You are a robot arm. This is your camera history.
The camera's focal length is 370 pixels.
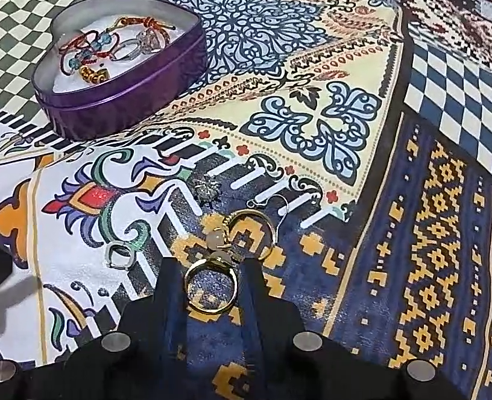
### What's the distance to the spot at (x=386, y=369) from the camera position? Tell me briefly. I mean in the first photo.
2.9 inches.

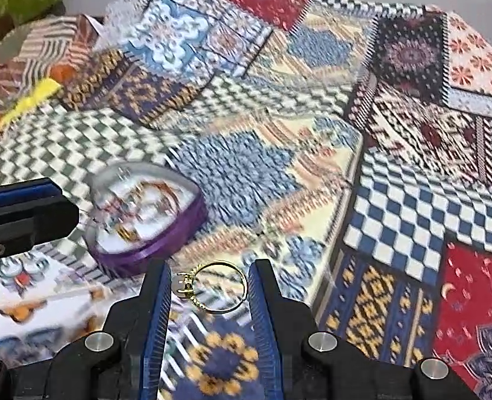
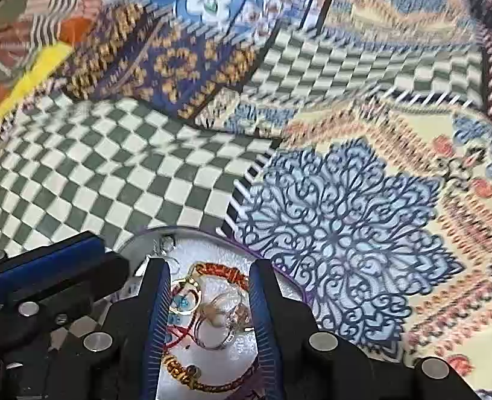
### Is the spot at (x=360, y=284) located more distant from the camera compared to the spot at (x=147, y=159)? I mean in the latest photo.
Nope

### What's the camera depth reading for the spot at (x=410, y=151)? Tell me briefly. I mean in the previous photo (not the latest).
I'd estimate 14.7 inches.

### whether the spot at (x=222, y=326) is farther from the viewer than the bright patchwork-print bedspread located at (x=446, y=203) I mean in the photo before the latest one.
Nope

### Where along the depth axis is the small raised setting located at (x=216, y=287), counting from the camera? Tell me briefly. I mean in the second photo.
9.2 inches, roughly.

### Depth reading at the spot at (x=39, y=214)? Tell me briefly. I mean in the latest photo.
Depth: 8.9 inches.

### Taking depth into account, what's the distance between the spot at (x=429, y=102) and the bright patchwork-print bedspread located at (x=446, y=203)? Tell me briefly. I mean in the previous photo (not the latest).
Best guess: 11.0 inches.

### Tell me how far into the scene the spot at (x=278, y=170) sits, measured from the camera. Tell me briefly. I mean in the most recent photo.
Around 8.7 inches.

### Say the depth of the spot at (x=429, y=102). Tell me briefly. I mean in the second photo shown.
It's roughly 19.8 inches from the lens.

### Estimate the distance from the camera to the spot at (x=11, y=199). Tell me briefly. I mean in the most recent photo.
It's about 9.2 inches away.

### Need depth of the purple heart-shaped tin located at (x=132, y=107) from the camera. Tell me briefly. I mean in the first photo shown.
The depth is 7.1 inches.

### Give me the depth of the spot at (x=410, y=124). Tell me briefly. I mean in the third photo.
Somewhere near 9.1 inches.

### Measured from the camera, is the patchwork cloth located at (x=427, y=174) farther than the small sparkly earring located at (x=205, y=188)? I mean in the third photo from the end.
Yep

